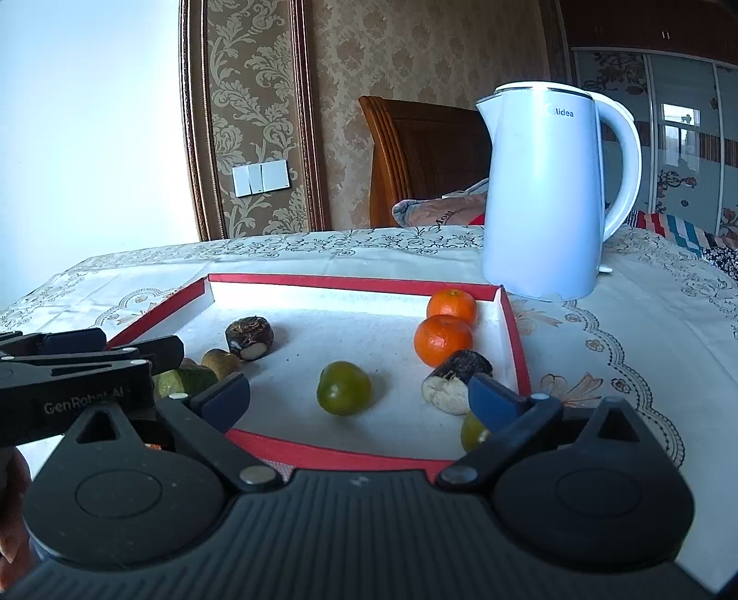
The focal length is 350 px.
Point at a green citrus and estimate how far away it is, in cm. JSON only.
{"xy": [343, 387], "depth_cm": 19.7}
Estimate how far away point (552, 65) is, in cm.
197.8
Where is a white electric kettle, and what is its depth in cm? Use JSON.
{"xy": [544, 194], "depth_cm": 30.7}
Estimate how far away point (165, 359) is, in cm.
16.2
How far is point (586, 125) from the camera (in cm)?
26.5
